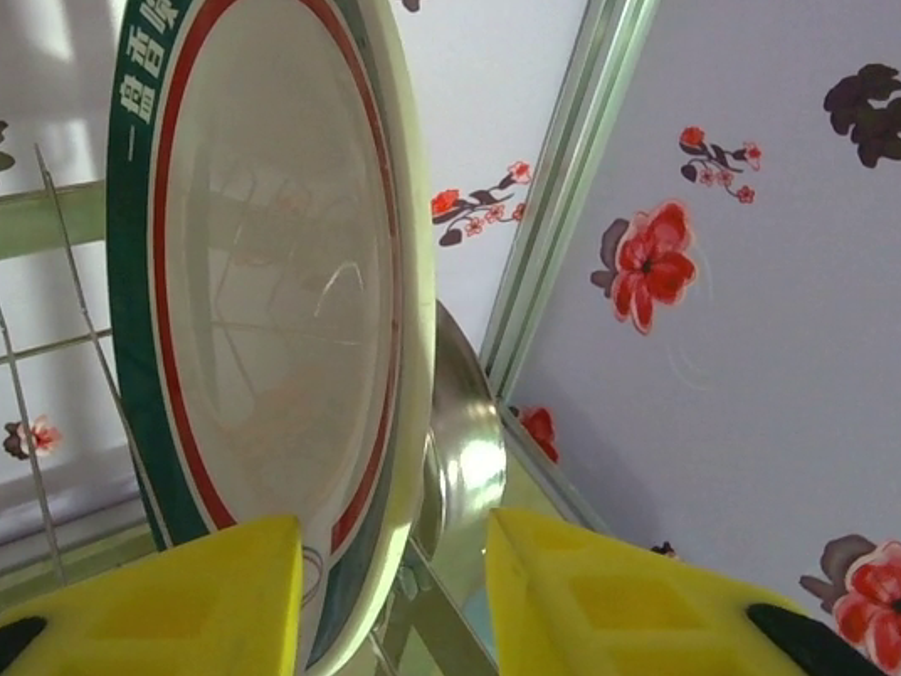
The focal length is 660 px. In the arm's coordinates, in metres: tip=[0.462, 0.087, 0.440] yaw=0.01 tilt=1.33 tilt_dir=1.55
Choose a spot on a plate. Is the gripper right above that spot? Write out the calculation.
Plate: at (279, 12)
Spot straight below the gripper: (389, 576)
Gap right in the image ≈ -0.027 m
Gap up in the image ≈ 0.100 m
Image right, in the arm's axes = (cos(yaw), sin(yaw)) = (cos(0.01), sin(0.01)) = (1.000, 0.010)
Image up, in the arm's axes = (-sin(yaw), cos(yaw)) = (-0.010, 1.000)
Move = gap right · image right + gap up · image up = -0.027 · (1.000, 0.010) + 0.100 · (-0.010, 1.000) = (-0.028, 0.100) m
Target = tip + move = (0.462, 0.087) + (-0.028, 0.100) = (0.434, 0.187) m
Length of the move = √((-0.028)² + 0.100²) = 0.104 m
Lined up (within 0.02 m)? 0.104 ≥ 0.02, so no
